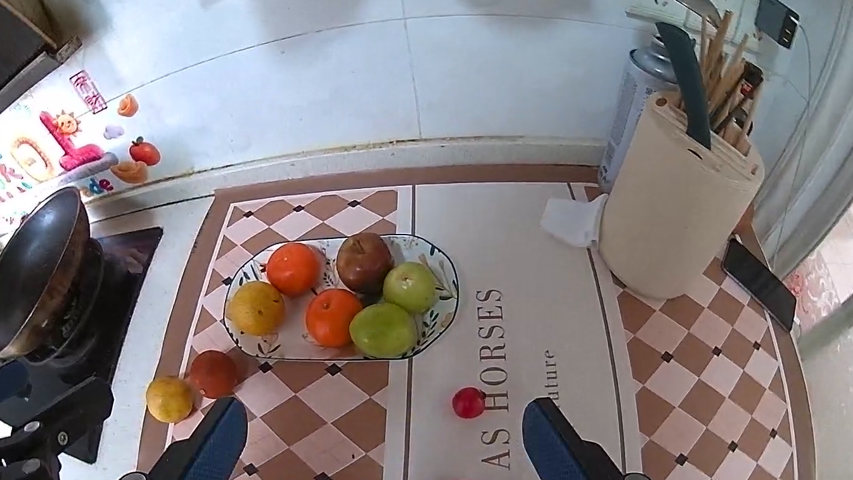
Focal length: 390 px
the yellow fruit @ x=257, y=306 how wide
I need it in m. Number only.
0.061
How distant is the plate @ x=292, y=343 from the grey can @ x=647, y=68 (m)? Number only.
0.521
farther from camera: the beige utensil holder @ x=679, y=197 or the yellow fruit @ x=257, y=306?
yellow fruit
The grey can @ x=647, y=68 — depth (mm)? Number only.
308
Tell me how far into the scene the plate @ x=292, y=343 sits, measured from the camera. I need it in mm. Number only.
437
